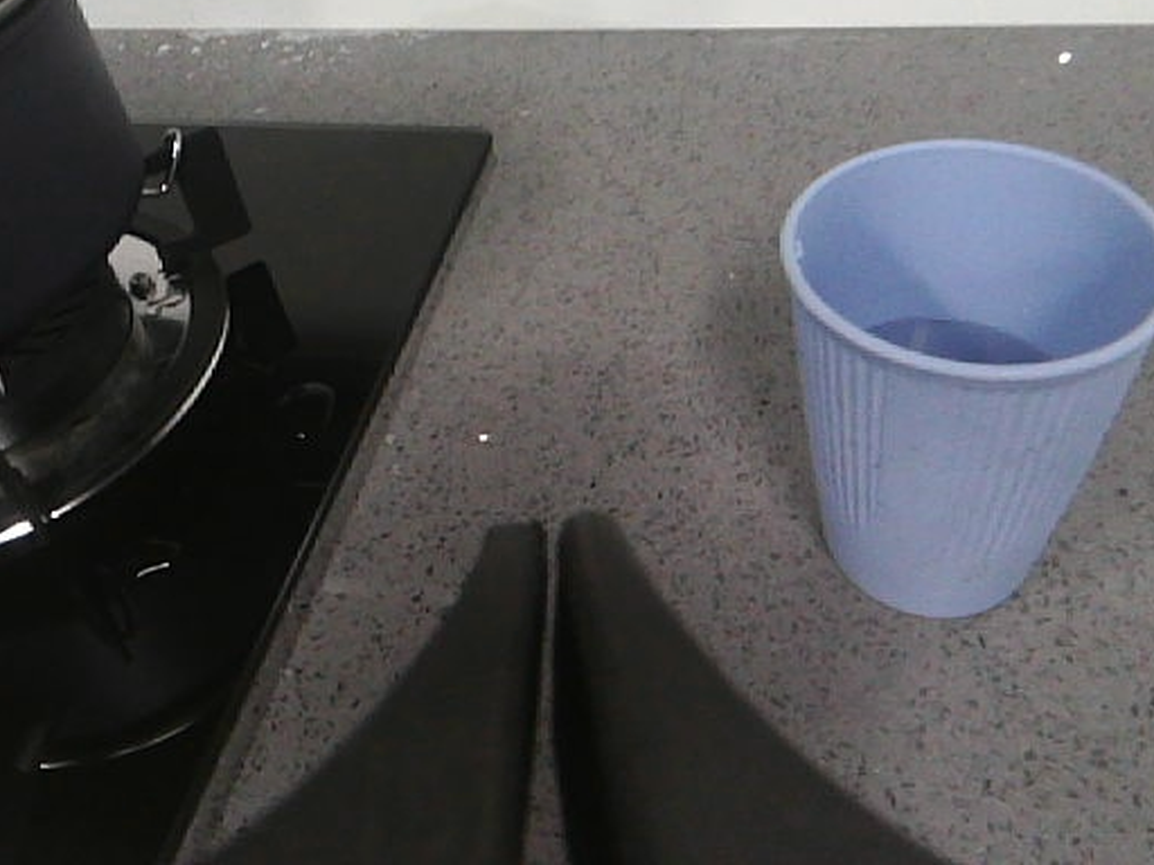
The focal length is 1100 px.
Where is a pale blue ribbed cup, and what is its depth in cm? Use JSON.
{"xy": [988, 289], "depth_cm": 28.5}
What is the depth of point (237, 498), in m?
0.34
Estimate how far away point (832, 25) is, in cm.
52.2
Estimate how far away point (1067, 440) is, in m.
0.23
